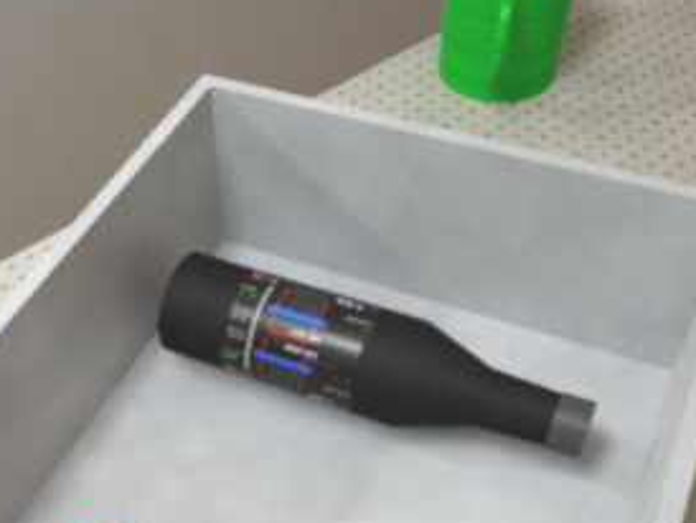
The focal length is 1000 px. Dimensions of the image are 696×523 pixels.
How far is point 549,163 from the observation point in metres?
0.531

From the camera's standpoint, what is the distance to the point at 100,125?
3.440ft

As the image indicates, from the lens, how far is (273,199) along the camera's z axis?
2.030 feet

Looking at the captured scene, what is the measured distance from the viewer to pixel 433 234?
0.589 m

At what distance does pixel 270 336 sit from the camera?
0.529 meters

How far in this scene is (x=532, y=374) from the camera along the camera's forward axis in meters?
0.582

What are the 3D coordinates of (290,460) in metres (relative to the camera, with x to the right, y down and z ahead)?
(-0.030, 0.107, 0.532)

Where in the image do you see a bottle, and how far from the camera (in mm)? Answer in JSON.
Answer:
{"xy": [354, 356], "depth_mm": 517}

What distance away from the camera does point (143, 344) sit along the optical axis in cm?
58.5

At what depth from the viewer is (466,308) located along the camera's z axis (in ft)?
2.021
